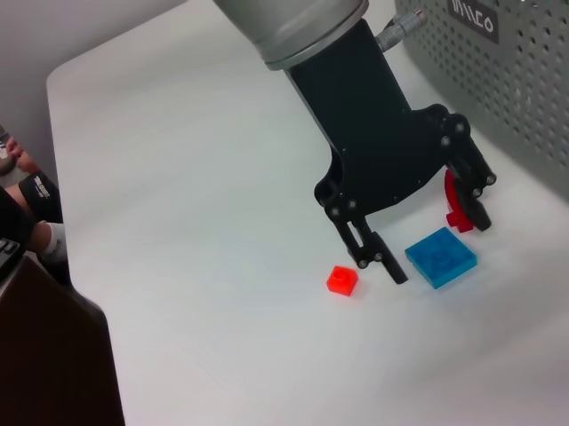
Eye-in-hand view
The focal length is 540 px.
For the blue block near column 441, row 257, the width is 0.03 meters.
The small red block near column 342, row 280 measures 0.02 meters across.
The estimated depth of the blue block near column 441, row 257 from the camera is 0.35 meters.
